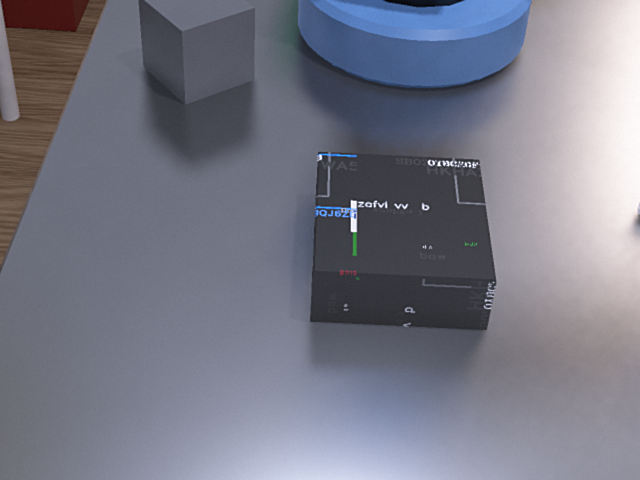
Depth estimate for the spot at pixel 75,216, please. Round it.
Its depth is about 49 cm.
How much distance separates the camera from the block near 198,45? Round it.
Its depth is about 54 cm.
What's the as-the-crow-flies distance from the block near 198,45 to the box near 401,242? Round it.
Approximately 17 cm.
the spot at pixel 348,74 or the box near 401,242 nearer to camera
The box near 401,242 is closer.
Say the depth of the spot at pixel 381,424. Round it.
Close to 41 cm.
What's the depth of the spot at pixel 330,140 in this frame? Round it.
54 cm from the camera.
